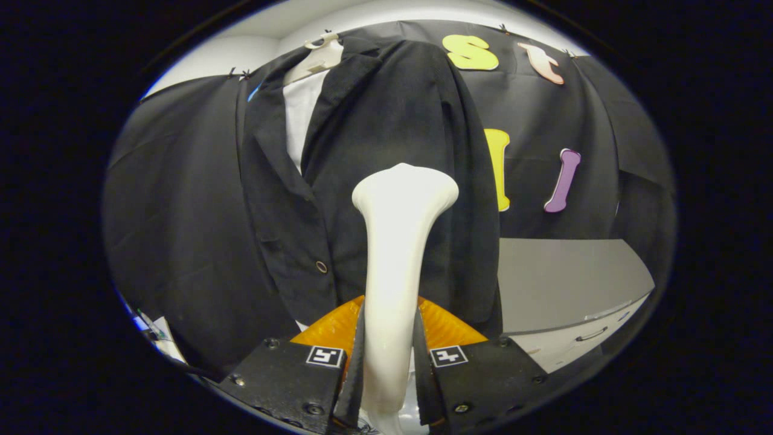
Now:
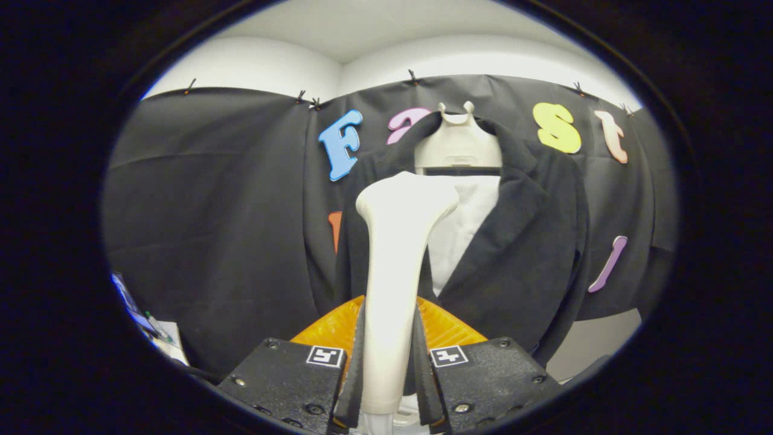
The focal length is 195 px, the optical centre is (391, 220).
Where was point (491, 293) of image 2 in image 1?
[342, 158]
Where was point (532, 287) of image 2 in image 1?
[385, 143]
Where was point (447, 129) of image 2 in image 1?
[312, 53]
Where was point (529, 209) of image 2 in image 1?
[356, 75]
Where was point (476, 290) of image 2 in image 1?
[326, 158]
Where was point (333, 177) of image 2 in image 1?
hidden
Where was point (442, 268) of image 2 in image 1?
[299, 148]
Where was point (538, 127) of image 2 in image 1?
[448, 51]
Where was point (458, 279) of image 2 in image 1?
[308, 150]
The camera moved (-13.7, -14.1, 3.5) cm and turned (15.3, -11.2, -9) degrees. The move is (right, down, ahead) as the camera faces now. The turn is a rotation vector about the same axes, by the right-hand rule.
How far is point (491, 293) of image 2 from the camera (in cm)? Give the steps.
Same point in image 1: (342, 158)
Lens distortion: too large to triangulate
Depth: about 21.4 cm
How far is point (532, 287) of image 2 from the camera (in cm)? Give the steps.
Same point in image 1: (385, 143)
Lens distortion: too large to triangulate
Depth: about 19.0 cm
